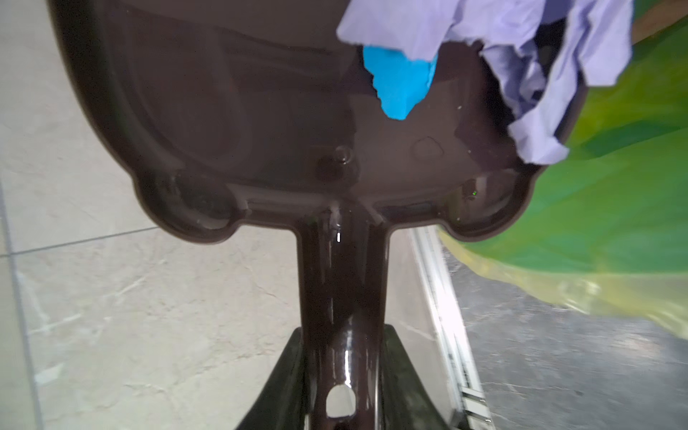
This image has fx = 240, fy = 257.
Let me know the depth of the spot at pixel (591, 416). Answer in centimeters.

28.3 cm

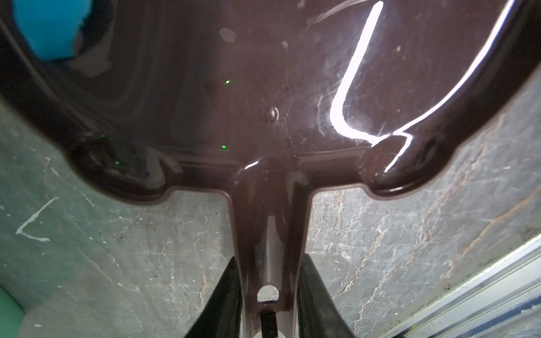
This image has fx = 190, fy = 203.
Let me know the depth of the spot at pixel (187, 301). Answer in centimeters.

19.0 cm

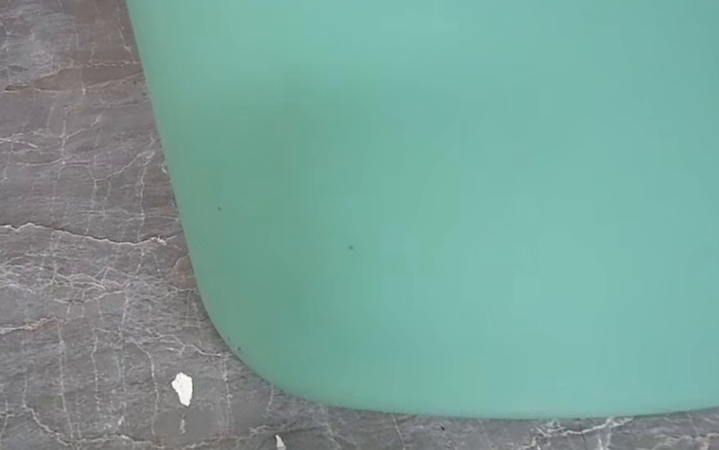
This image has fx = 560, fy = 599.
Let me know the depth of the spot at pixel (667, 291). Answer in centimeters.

12.5 cm

